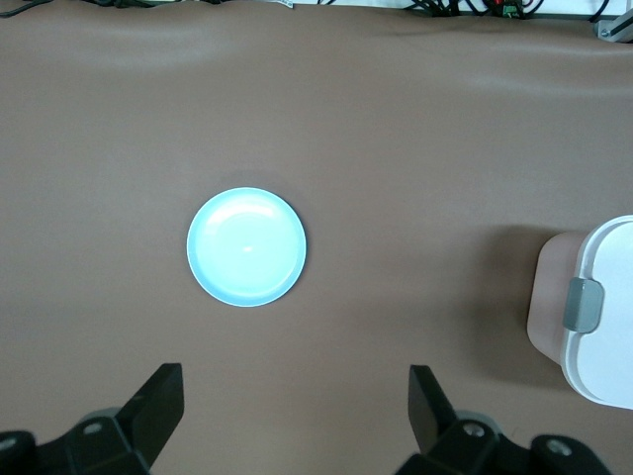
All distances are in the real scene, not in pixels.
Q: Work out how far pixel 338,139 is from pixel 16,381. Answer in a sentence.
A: The vector from pixel 338,139 to pixel 16,381 has a length of 0.656 m.
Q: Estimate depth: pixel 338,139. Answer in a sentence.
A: The distance between the camera and pixel 338,139 comes out to 0.607 m.
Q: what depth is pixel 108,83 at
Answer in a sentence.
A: The z-distance from the camera to pixel 108,83 is 0.604 m.
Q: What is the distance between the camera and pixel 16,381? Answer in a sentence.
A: The z-distance from the camera to pixel 16,381 is 0.623 m.
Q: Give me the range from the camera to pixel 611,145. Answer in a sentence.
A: Pixel 611,145 has a depth from the camera of 0.606 m.
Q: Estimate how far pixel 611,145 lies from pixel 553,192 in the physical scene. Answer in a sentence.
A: Taking depth into account, pixel 553,192 and pixel 611,145 are 0.118 m apart.
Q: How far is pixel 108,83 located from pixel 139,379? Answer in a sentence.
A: From pixel 108,83 to pixel 139,379 it is 0.479 m.
